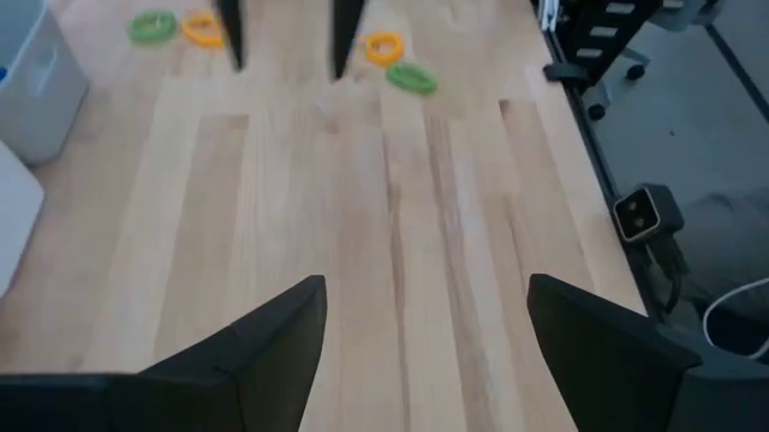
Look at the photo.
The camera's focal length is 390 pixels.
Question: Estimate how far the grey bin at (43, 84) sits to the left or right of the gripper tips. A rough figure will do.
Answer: Roughly 12 inches left.

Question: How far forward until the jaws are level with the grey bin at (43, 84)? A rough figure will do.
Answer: Still 10 inches.

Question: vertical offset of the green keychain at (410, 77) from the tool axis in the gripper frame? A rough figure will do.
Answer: Move 2 inches up.

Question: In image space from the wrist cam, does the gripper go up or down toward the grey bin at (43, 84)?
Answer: Looks like up.

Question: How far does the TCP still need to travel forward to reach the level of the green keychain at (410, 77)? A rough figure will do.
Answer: That'd be 15 inches.

